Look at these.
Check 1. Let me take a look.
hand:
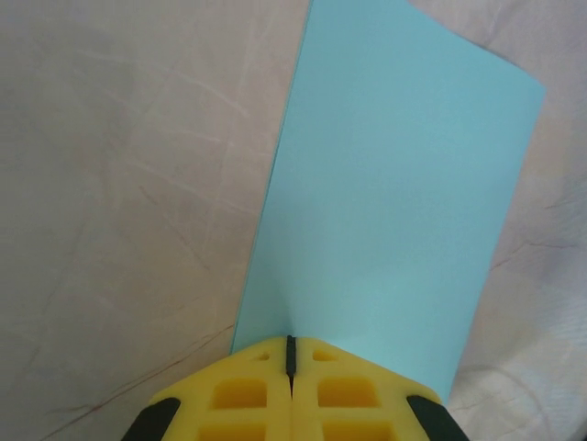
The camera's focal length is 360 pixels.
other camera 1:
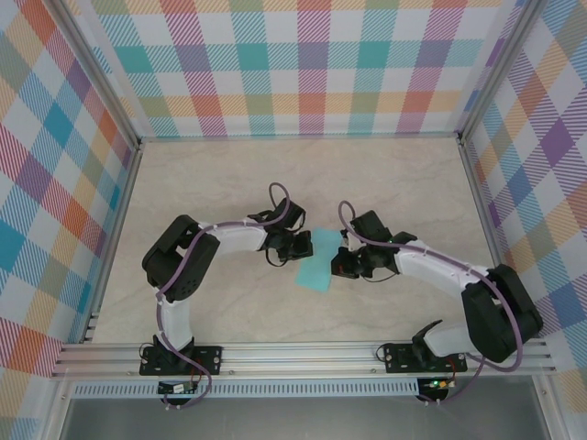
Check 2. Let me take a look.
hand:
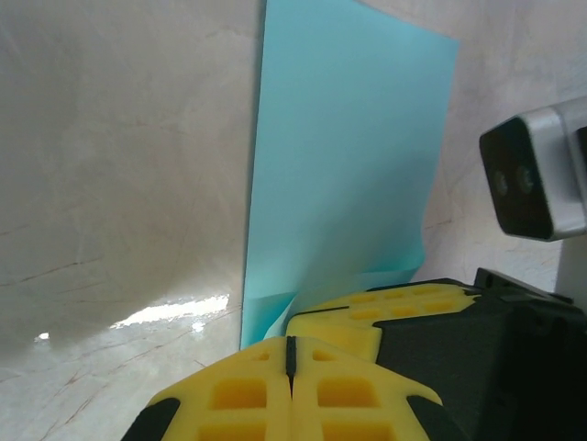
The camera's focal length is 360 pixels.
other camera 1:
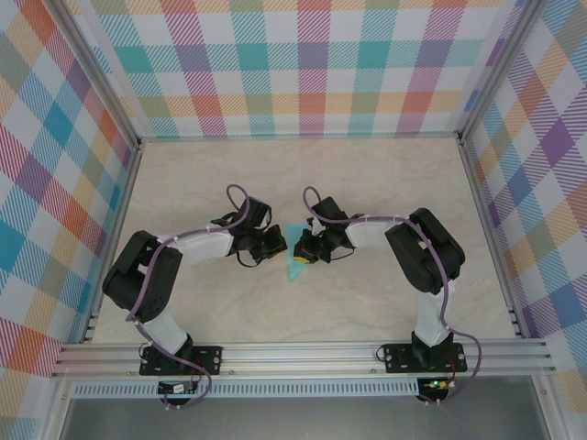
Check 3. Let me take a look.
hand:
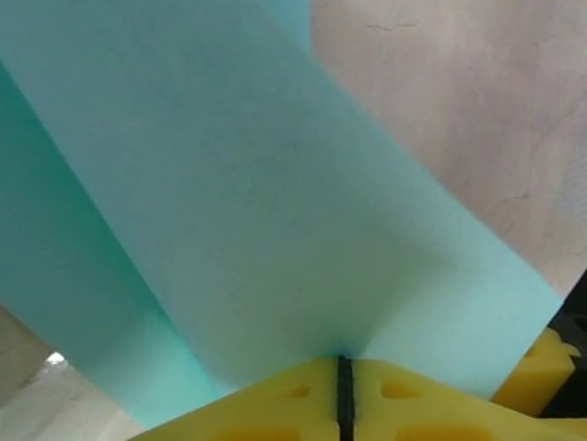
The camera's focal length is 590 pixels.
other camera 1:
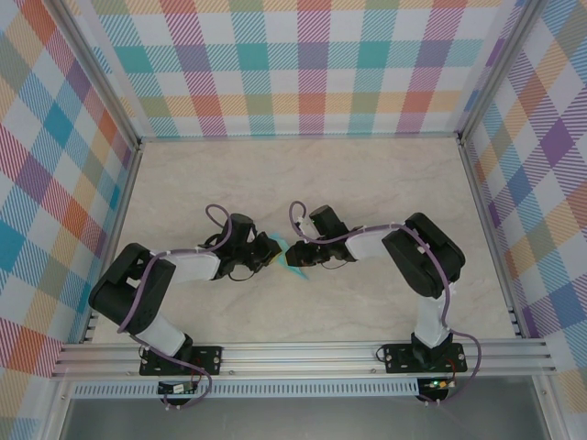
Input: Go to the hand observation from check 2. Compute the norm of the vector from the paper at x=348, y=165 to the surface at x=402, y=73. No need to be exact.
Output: 41 mm
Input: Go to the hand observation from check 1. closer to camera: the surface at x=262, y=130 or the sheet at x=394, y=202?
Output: The surface at x=262, y=130
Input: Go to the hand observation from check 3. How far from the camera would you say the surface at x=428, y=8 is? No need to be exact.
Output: 128 mm
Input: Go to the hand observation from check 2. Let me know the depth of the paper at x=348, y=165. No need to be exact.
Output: 131 mm
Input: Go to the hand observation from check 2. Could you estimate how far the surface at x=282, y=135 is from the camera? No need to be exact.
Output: 110 mm
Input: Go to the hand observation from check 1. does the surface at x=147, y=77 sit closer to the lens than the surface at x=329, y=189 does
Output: Yes
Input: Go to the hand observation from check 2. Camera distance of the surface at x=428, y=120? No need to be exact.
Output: 151 mm
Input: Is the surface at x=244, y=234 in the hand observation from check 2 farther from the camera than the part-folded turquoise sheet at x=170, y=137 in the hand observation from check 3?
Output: Yes
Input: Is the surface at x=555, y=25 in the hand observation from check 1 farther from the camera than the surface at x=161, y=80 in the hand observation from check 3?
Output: Yes
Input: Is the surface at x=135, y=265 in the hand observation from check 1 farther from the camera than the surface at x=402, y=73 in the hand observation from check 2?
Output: No
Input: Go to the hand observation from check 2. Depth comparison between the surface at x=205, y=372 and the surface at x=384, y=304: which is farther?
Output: The surface at x=384, y=304
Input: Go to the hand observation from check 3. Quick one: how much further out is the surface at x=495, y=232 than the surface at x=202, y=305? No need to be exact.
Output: 111 mm
